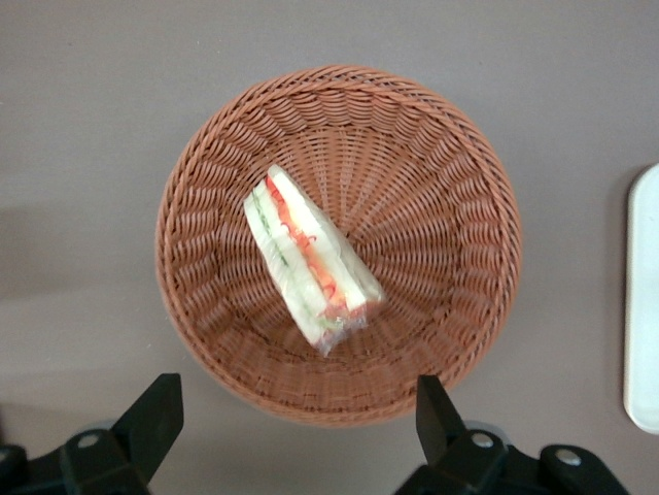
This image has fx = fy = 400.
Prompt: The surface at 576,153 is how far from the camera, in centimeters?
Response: 35.5 centimeters

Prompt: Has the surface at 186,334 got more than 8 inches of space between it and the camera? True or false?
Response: True

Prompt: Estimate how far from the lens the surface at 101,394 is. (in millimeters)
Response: 404 millimeters

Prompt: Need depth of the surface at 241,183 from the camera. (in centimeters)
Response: 35.0 centimeters

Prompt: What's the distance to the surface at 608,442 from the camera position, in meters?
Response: 0.406 meters

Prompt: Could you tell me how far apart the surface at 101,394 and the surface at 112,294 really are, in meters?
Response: 0.108 meters

